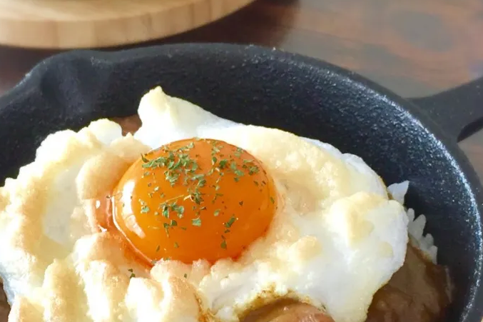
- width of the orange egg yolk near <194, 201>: 4 centimetres
